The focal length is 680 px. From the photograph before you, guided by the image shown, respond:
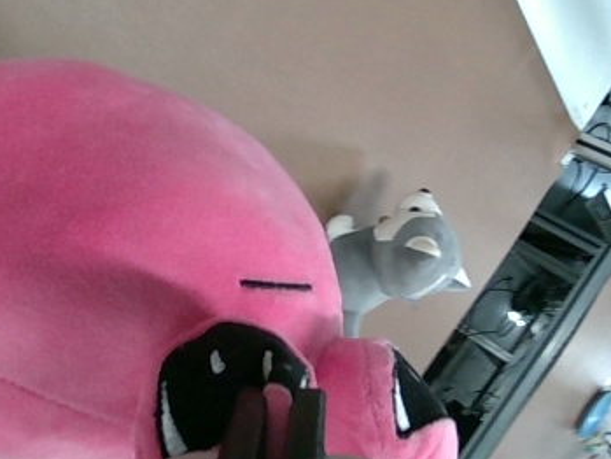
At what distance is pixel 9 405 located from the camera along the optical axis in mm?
165

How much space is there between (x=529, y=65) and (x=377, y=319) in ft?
1.487

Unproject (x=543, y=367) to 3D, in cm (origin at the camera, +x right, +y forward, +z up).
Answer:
(65.7, 186.8, -37.8)

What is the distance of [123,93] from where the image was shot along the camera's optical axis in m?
0.202

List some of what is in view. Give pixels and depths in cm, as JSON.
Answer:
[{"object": "plush", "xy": [39, 251], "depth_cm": 17.3}]

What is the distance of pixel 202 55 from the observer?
2.051 ft

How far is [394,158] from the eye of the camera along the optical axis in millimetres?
897

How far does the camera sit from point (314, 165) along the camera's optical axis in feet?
2.621

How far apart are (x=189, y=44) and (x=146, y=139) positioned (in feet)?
1.456

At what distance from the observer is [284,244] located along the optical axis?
19.6cm

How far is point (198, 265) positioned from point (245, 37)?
50.5cm

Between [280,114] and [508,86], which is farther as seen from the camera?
[508,86]

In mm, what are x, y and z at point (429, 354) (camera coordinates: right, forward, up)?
(227, 1245, -227)

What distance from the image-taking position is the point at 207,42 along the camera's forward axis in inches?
24.54

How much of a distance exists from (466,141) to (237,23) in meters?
0.473

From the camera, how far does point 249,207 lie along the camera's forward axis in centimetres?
19.6

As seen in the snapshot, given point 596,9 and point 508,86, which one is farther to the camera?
point 596,9

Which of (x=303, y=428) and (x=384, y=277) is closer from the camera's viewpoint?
(x=303, y=428)
